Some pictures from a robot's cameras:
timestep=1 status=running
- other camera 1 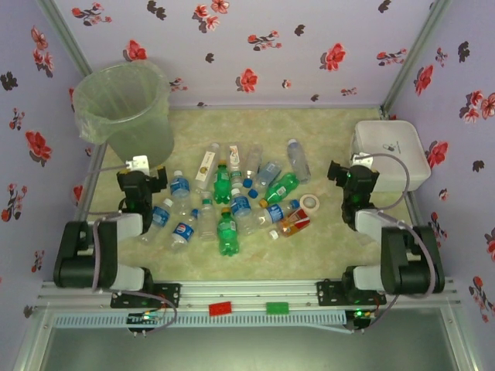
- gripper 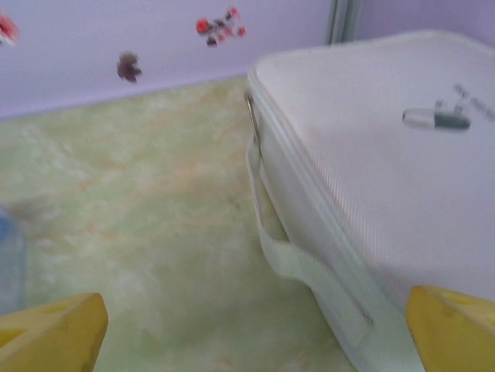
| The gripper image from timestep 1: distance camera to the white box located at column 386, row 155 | 17.2 cm |
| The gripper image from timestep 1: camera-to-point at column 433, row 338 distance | 8.0 cm |
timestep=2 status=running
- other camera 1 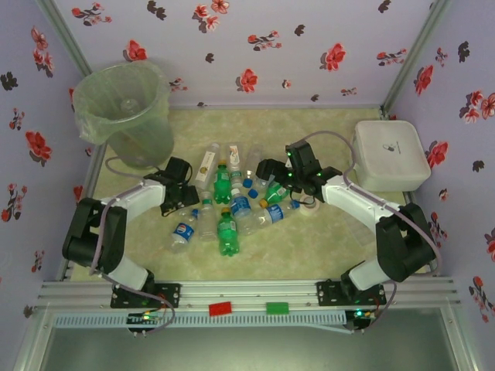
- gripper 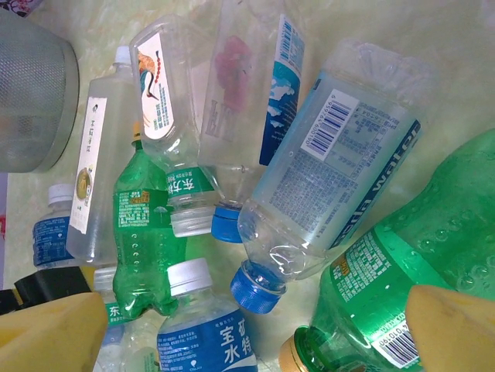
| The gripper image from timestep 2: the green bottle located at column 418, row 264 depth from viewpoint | 12.1 cm |
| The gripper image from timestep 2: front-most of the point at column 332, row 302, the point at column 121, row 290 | The point at column 332, row 302 |
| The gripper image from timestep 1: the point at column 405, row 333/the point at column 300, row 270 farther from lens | The point at column 300, row 270 |
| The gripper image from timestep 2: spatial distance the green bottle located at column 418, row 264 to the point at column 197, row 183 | 14.9 cm |
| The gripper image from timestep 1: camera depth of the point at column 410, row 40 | 27.5 cm |
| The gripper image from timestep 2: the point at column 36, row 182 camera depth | 47.7 cm |
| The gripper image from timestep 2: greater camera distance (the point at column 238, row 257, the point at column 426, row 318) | The point at column 238, row 257 |
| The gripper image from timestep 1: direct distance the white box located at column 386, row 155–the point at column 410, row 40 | 17.1 cm |
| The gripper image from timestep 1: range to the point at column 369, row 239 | 13.1 cm |
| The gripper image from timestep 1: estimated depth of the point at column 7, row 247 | 24.6 cm |
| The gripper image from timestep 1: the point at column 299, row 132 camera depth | 18.6 cm |
